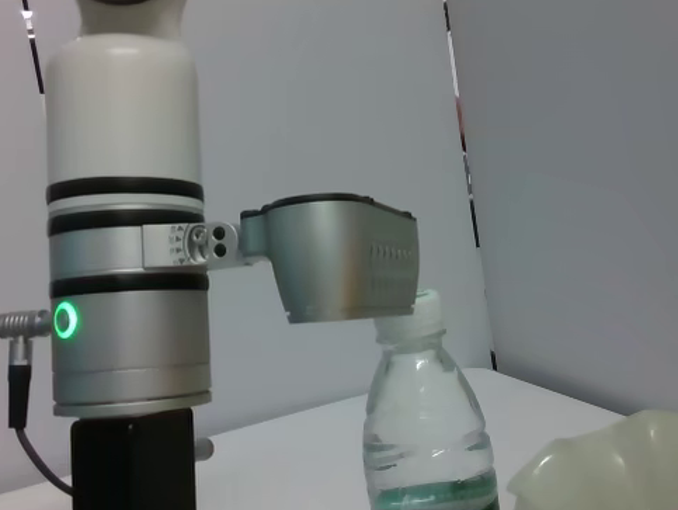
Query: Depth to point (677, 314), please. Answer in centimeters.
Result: 63.6 centimeters
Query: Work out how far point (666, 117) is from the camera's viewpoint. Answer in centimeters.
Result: 60.6 centimeters
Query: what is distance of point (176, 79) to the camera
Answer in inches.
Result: 12.9 inches
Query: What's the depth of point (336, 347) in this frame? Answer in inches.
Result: 34.0 inches
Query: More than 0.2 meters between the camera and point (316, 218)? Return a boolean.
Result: true
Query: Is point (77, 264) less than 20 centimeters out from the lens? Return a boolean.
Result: false
